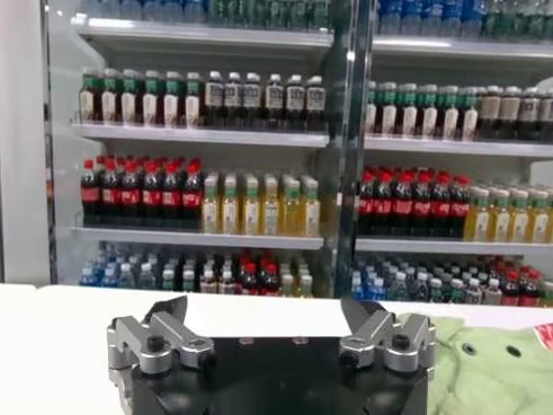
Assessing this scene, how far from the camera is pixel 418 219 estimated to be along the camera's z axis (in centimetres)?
139.4

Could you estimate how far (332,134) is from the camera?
1.283 m

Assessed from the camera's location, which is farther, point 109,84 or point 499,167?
point 499,167

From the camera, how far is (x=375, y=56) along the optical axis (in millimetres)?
1407

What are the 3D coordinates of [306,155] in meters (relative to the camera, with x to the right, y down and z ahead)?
(0.124, -0.220, 1.589)

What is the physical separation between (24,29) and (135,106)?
0.970m

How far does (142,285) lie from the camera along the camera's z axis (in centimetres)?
130.0

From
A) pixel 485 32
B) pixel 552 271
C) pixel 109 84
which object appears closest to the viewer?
pixel 109 84

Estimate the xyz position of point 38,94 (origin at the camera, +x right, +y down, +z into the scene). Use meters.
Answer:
(-1.168, -0.557, 1.726)

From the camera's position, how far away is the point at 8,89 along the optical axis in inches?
67.35

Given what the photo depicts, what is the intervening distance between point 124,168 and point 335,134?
741 mm

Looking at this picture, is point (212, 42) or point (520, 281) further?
point (520, 281)

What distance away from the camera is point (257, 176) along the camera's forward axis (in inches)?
56.59

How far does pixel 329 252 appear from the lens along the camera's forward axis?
50.74 inches

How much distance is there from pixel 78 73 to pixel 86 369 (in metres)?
1.216

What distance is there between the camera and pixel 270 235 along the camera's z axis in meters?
1.332

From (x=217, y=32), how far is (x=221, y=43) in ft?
0.179

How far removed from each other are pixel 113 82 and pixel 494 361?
1289mm

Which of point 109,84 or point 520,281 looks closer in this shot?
point 109,84

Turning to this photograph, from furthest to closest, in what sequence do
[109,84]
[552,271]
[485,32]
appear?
[552,271] → [485,32] → [109,84]

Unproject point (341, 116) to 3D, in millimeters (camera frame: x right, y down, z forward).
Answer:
(204, -288, 1210)

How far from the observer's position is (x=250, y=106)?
4.247 ft

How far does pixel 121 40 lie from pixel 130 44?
66mm
